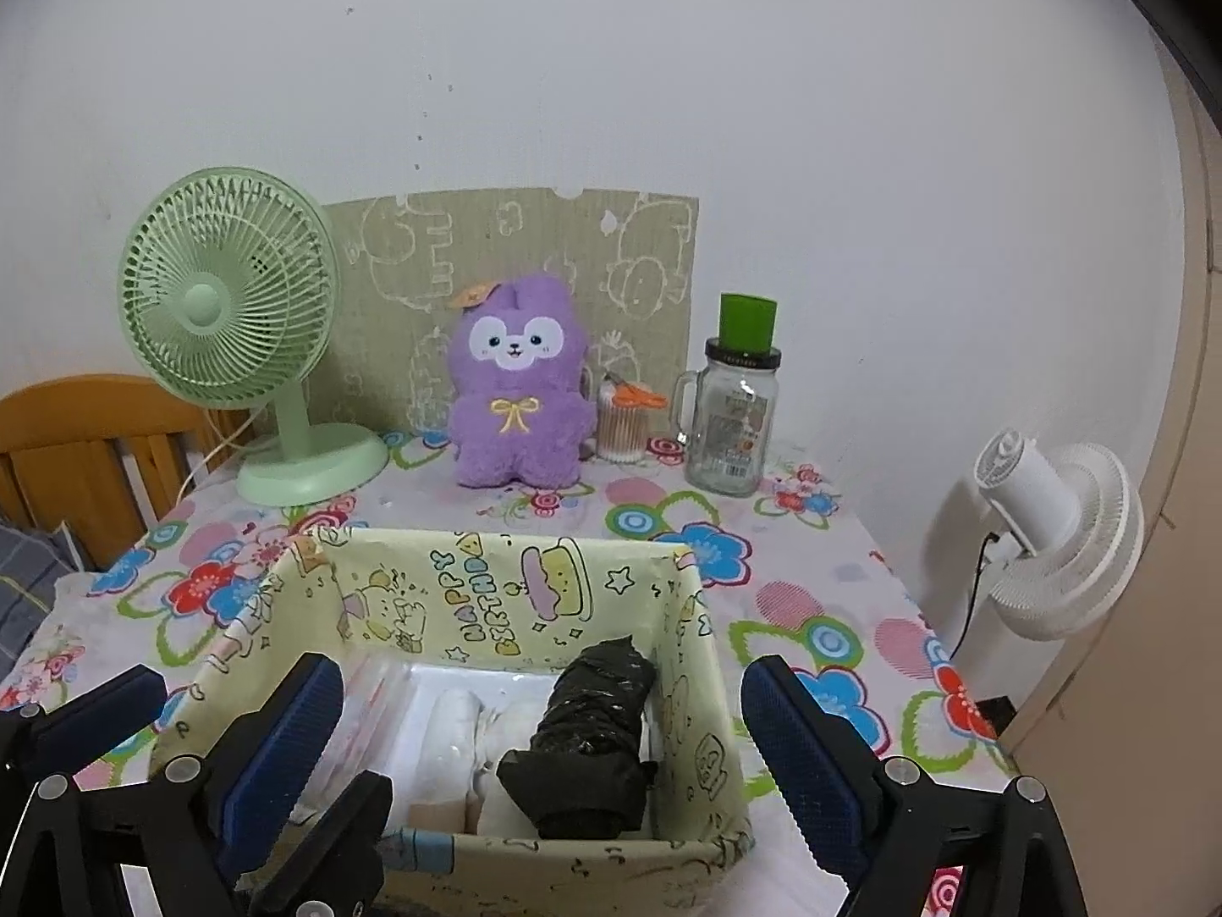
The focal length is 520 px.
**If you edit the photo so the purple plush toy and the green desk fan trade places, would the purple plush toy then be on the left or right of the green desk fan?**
left

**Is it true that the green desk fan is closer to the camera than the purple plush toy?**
yes

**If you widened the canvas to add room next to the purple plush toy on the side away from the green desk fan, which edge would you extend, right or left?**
right

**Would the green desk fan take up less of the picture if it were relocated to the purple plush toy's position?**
yes

